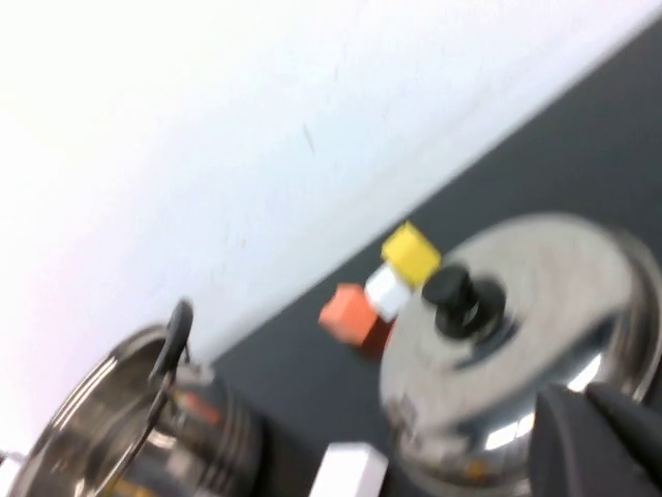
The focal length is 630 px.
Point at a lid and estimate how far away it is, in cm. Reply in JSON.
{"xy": [518, 342], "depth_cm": 39.3}
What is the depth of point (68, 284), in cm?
76.3
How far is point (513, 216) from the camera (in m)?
0.547
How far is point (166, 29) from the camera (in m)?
0.585
